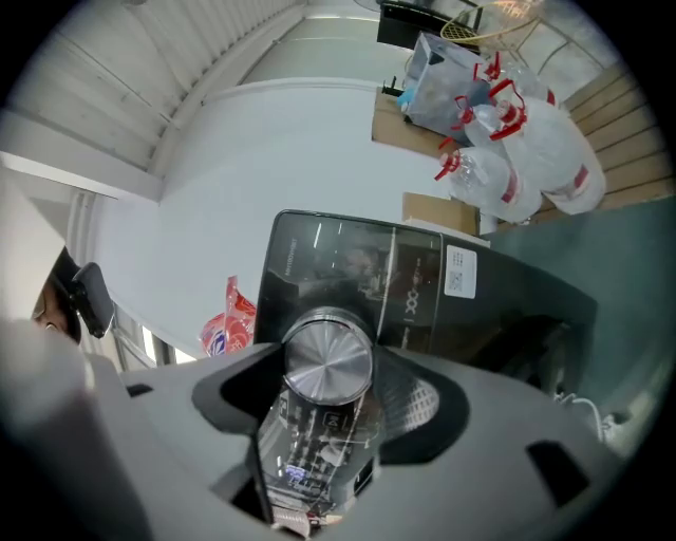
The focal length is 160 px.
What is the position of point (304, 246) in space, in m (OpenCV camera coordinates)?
(-0.020, -0.019, 0.126)

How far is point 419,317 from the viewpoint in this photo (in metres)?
0.11

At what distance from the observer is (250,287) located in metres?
0.89

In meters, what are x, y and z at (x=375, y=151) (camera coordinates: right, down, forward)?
(0.284, -0.738, 0.840)

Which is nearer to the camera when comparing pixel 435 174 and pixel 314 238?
pixel 314 238

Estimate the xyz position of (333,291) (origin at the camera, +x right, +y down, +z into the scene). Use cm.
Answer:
(0.2, 1.6, 12.1)

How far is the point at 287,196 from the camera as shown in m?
0.87

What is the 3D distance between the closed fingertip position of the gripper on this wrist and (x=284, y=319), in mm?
36

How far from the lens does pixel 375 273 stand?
11.9 centimetres

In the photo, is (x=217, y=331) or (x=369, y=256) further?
(x=217, y=331)

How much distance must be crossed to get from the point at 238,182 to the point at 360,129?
87.7cm

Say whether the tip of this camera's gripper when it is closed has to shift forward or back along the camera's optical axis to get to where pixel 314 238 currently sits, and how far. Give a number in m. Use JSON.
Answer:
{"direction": "forward", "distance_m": 0.020}

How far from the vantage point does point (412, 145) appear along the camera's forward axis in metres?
0.80

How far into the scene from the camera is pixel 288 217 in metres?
0.13

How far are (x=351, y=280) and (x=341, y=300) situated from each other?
17 millimetres

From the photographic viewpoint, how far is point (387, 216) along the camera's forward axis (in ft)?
2.78

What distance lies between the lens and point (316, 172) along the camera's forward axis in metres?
0.86

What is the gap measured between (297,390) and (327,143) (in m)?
1.17

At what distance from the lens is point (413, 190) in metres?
0.83

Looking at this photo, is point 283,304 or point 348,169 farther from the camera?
point 348,169

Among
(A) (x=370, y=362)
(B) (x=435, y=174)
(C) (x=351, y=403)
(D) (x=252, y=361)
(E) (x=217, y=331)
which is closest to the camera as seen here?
(D) (x=252, y=361)

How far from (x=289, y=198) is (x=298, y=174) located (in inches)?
6.21

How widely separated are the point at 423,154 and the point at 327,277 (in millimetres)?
1188

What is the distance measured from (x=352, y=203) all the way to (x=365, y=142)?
45.0cm

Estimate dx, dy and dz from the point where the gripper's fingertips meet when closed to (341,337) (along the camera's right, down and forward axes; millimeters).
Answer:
(14, -13, -17)

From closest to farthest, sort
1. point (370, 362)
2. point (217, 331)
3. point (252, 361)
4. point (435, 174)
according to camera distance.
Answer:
point (252, 361)
point (370, 362)
point (217, 331)
point (435, 174)

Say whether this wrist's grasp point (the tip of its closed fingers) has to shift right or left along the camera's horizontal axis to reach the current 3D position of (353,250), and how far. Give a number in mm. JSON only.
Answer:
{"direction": "right", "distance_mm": 25}
